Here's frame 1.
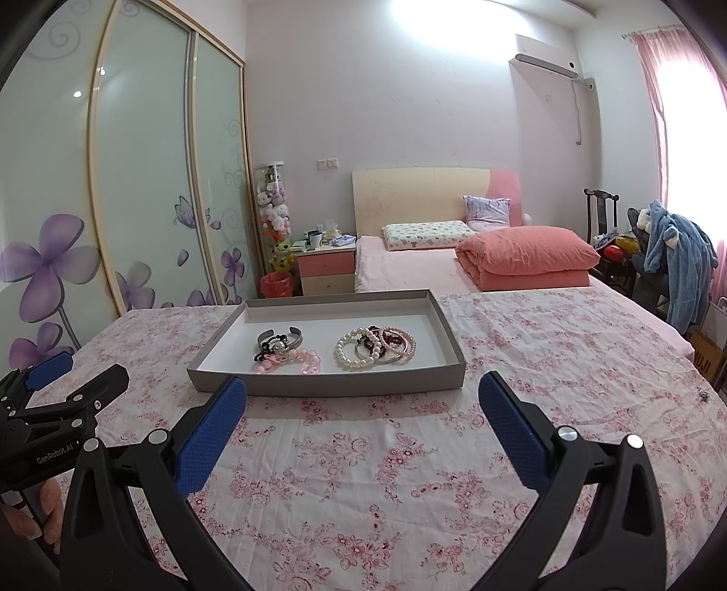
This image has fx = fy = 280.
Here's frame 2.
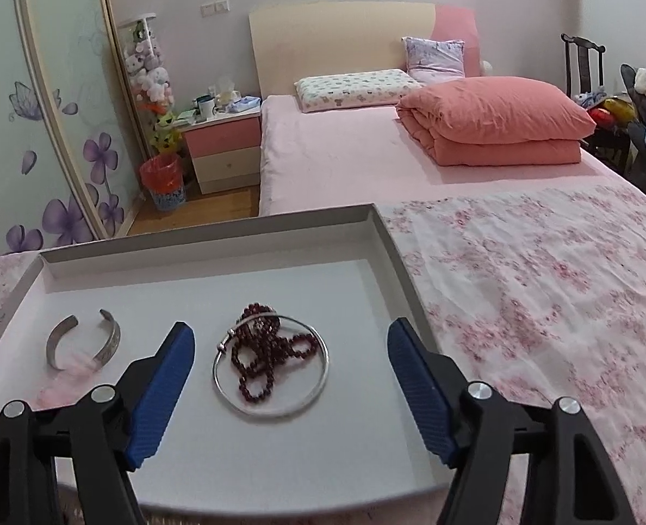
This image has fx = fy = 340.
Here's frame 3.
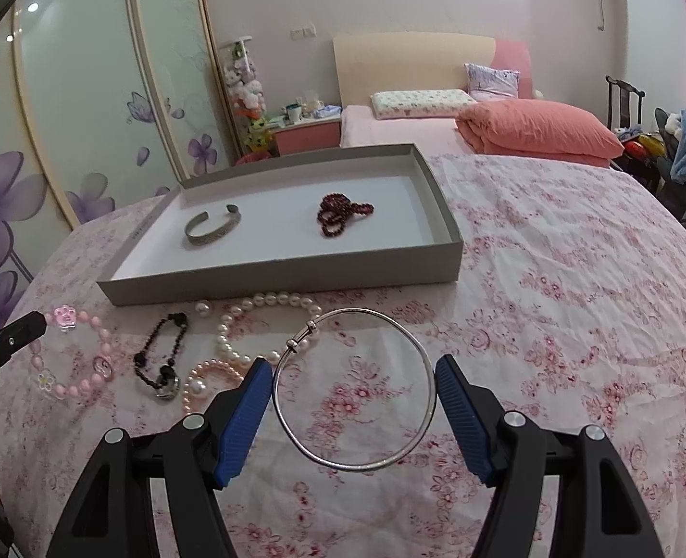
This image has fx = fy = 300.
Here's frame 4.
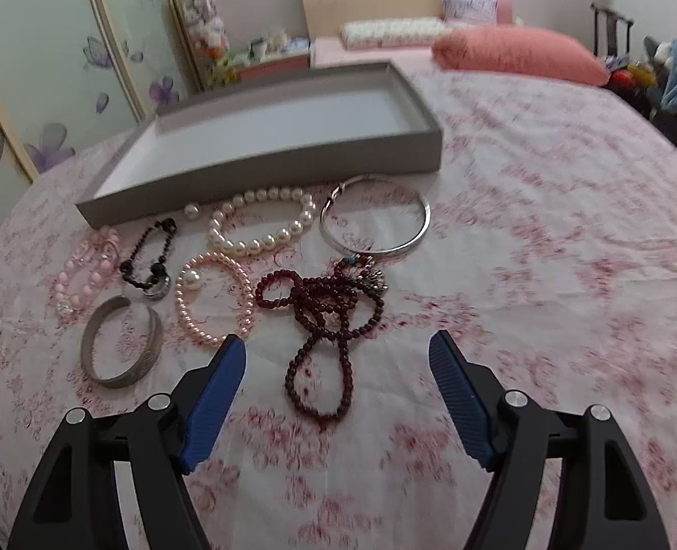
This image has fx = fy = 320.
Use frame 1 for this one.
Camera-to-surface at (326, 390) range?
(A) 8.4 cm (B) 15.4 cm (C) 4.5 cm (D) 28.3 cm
D

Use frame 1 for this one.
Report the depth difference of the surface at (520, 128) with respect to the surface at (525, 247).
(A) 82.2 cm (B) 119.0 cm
A

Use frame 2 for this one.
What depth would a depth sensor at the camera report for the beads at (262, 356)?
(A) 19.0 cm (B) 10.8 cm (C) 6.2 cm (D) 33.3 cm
A

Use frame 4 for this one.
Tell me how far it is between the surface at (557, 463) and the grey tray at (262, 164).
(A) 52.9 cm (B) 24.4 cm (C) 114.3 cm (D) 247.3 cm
B

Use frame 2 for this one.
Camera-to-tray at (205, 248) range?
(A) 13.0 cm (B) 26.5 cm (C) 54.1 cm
B

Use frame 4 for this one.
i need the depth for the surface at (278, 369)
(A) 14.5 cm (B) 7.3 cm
A

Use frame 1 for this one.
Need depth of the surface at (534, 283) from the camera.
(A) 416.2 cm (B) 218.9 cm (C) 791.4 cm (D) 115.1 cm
D

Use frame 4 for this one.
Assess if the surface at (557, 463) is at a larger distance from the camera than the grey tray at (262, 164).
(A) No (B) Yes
A

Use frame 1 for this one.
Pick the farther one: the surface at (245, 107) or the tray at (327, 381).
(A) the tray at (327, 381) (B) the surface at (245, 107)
B

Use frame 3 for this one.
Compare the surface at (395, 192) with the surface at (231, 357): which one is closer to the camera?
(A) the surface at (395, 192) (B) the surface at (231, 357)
B

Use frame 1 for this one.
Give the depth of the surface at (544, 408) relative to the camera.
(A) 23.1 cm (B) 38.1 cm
A

